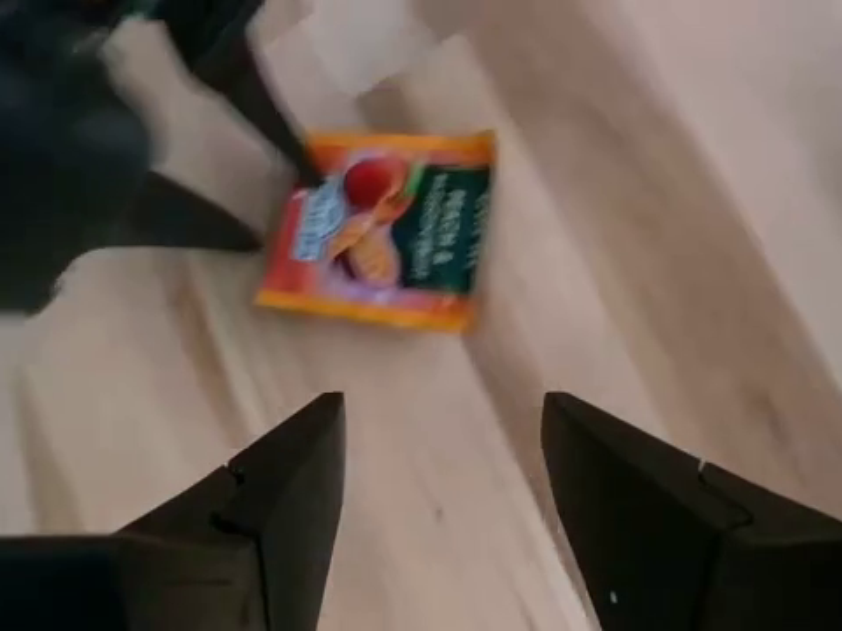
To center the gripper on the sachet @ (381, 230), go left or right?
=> Left
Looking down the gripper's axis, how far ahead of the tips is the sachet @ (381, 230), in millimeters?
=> 97 mm
